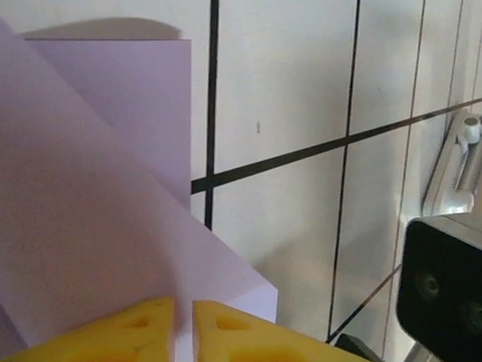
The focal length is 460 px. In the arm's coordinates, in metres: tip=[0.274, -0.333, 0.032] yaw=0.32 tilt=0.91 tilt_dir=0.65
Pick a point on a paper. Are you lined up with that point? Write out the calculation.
Paper: at (15, 177)
Where the gripper would land if lowered straight down: (109, 289)
Offset right in the image ≈ -0.027 m
Offset up in the image ≈ 0.034 m
Image right, in the arm's axes = (cos(yaw), sin(yaw)) = (cos(0.32), sin(0.32)) = (0.949, 0.315)
Image up, in the arm's axes = (-sin(yaw), cos(yaw)) = (-0.315, 0.949)
Move = offset right × image right + offset up × image up = -0.027 × (0.949, 0.315) + 0.034 × (-0.315, 0.949) = (-0.036, 0.024) m
New position = tip + move = (0.274, -0.333) + (-0.036, 0.024) = (0.238, -0.309) m
Distance to move = √((-0.036)² + 0.024²) = 0.043 m
Lined up (within 0.02 m)? 0.043 ≥ 0.02, so no
